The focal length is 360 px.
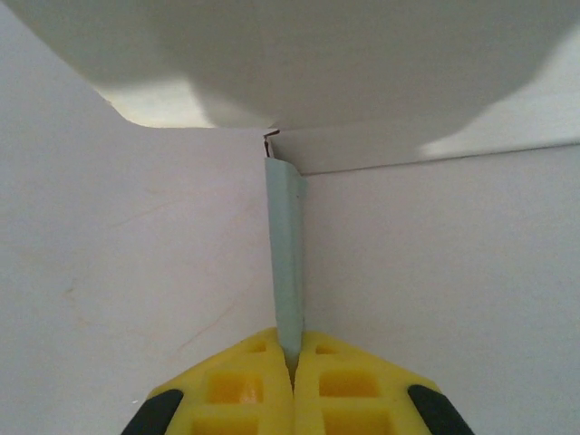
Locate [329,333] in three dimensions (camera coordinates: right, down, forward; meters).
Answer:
(0.013, 0.038, 0.117)

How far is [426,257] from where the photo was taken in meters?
0.114

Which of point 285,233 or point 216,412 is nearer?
point 216,412

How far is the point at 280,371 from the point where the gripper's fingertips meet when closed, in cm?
2.5

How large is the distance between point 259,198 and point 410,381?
74mm

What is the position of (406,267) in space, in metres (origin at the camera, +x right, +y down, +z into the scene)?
(0.037, 0.016, 0.115)

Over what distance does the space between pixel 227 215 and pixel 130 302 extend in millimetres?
46

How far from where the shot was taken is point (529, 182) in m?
0.112

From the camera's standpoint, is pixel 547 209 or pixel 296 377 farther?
pixel 547 209

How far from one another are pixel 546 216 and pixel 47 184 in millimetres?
170

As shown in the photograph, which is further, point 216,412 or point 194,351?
point 194,351

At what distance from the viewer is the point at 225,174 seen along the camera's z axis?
122mm

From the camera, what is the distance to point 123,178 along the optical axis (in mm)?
125

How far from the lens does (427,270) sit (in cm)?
11.4

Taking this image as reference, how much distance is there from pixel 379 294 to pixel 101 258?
97 millimetres

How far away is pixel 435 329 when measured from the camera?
4.47 inches

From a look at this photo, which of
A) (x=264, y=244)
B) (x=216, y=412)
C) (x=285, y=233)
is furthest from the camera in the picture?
(x=264, y=244)

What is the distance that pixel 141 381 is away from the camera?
122 millimetres

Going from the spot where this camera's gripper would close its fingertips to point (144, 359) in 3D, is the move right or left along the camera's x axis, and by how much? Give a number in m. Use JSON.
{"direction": "left", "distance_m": 0.052}

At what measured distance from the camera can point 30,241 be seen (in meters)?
0.128

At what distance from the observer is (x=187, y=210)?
0.123 metres

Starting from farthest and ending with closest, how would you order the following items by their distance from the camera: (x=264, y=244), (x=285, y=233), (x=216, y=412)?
(x=264, y=244) → (x=285, y=233) → (x=216, y=412)

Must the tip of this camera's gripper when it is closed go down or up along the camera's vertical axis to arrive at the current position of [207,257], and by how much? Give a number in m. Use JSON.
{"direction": "up", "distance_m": 0.021}

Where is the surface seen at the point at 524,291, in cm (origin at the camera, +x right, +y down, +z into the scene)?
(7.4, 2.3, 11.1)

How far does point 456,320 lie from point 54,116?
0.513 ft

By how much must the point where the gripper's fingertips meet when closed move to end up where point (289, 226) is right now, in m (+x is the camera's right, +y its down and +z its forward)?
(-0.002, -0.032, 0.007)

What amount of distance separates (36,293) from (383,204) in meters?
0.126
